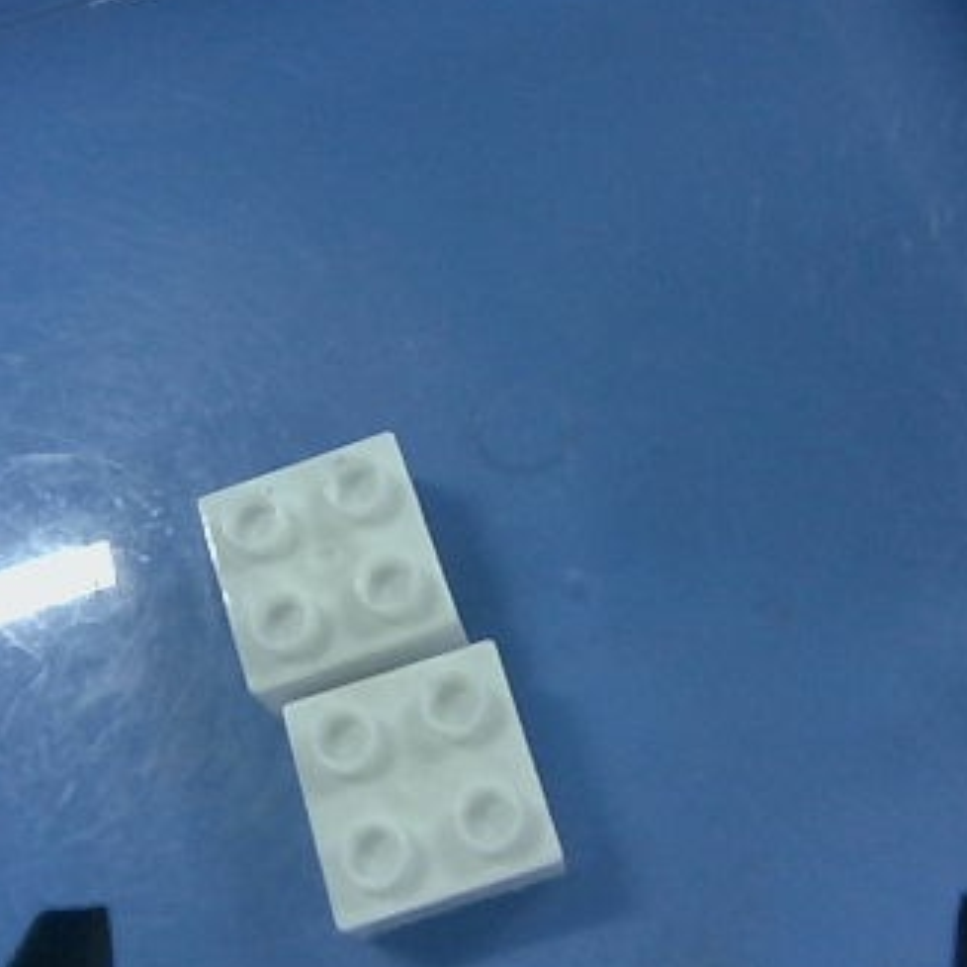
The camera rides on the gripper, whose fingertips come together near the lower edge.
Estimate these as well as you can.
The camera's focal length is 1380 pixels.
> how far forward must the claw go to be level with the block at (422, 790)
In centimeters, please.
3.0
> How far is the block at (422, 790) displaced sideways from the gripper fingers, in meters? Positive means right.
-0.012
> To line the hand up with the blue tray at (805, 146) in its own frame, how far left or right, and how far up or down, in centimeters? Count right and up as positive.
[+5.5, +9.9]
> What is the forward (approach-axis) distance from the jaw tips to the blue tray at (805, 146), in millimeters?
93
